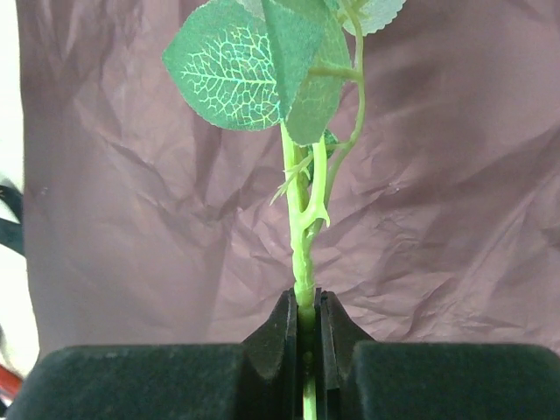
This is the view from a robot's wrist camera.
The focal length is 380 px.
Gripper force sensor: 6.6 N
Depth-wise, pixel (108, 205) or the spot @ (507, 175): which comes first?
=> It looks like the spot @ (507, 175) is nearer.
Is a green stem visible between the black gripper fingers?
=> Yes, it is.
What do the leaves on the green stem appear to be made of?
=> The leaves appear to be made of artificial fabric.
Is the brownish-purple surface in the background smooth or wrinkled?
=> The brownish-purple surface is wrinkled.
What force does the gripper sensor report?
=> The gripper sensor reports a force of 6.6 N.
